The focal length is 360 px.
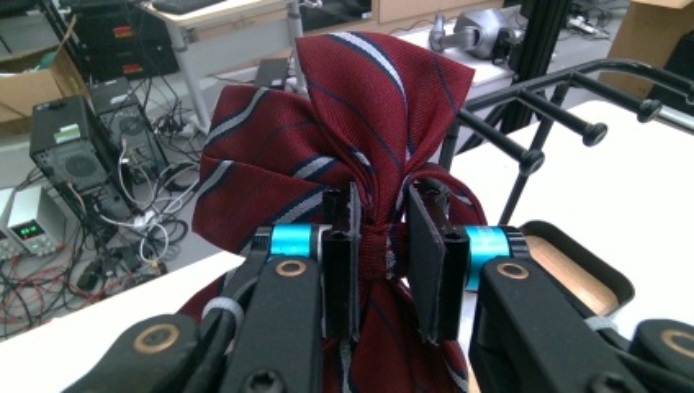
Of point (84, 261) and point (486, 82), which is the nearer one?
point (84, 261)

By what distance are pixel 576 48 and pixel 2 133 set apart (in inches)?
135.13

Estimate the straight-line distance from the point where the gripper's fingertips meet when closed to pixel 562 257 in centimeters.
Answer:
29.3

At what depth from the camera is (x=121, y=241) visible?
4.077 feet

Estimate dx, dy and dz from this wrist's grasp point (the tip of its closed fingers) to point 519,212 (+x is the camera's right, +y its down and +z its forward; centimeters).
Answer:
(18.0, 1.0, 27.7)

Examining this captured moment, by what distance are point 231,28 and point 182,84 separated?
809 millimetres

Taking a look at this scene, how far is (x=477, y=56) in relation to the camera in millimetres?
2206

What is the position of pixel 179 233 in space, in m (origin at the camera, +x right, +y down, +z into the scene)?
(-0.609, 0.134, 1.283)

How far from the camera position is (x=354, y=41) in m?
0.09

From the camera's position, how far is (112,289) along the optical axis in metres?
1.11

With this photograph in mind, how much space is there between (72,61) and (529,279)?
107.51 inches

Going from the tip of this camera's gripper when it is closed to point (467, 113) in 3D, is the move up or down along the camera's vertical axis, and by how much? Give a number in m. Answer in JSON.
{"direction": "up", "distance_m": 0.049}

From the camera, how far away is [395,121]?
88 mm

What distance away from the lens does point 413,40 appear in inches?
99.59

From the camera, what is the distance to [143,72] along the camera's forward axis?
2.30 meters

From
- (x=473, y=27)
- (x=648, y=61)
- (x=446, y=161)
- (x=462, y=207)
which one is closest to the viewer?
(x=462, y=207)

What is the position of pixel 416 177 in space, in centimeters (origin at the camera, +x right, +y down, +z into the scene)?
(1.8, -0.5, 9.4)

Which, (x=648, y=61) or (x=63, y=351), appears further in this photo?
(x=648, y=61)

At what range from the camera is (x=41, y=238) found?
119.3 cm

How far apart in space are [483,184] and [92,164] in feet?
4.13

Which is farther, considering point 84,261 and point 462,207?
point 84,261

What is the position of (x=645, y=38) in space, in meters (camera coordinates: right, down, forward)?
(1.440, -0.762, 1.703)

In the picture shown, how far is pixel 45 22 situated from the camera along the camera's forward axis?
80.78 inches

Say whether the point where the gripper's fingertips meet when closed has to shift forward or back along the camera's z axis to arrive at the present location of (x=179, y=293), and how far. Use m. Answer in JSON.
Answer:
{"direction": "forward", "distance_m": 0.238}

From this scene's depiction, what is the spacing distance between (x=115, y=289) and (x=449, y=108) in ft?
4.30

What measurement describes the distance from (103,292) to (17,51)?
1901mm

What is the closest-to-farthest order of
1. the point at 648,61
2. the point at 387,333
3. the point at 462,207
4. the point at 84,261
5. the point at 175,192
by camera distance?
1. the point at 387,333
2. the point at 462,207
3. the point at 84,261
4. the point at 175,192
5. the point at 648,61
